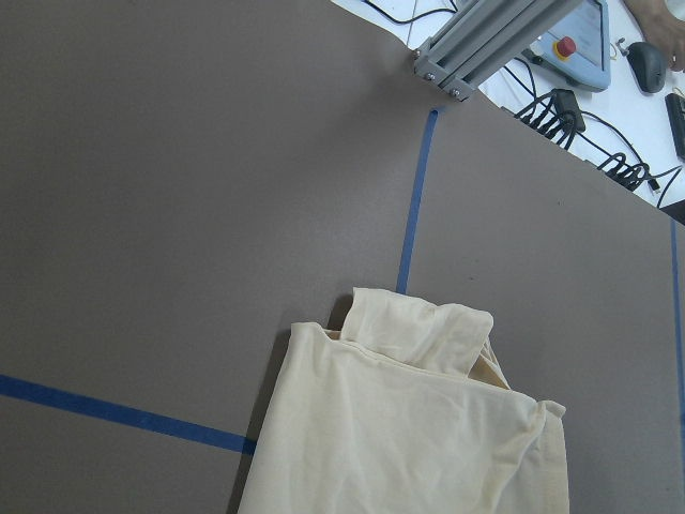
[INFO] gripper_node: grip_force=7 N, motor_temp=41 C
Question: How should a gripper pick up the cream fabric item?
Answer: Pinch a raised fold or edge of the fabric gently and lift it slowly.

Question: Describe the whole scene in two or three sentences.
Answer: A cream-coloured piece of fabric, which looks like a cloth bag, lies on a dark grey surface marked with blue lines. At the top, a metal post is fixed near the edge of the surface. Beyond it, in the top right, are coiled black cables, a computer mouse, part of a person's hand or arm, and a pale device with a red button.

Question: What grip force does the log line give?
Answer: 7 N

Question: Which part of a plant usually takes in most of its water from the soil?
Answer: The roots

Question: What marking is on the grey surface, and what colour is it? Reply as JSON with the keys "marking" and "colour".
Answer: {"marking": "straight lines", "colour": "blue"}

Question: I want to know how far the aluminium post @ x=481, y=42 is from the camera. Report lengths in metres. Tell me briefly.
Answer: The camera is 0.458 meters from the aluminium post @ x=481, y=42.

